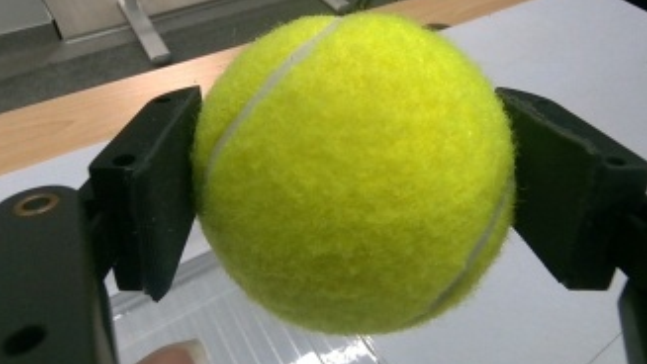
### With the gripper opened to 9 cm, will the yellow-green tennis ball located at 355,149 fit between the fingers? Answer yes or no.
Yes.

